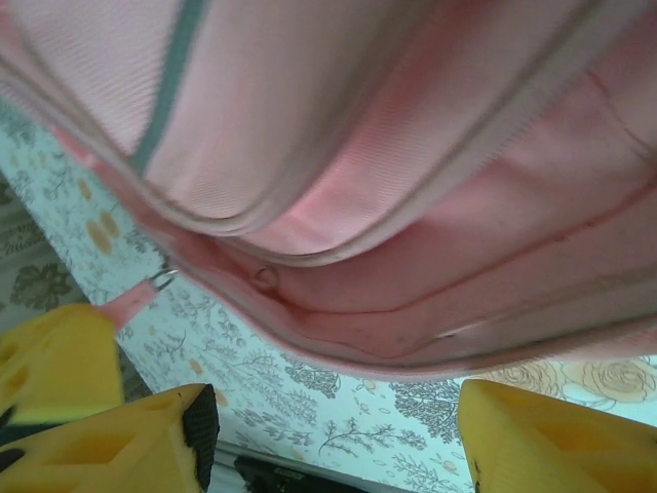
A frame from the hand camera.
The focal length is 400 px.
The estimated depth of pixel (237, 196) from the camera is 0.13 m.
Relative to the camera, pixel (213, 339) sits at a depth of 0.36 m.
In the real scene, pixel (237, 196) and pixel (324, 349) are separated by 0.06 m, point to point.
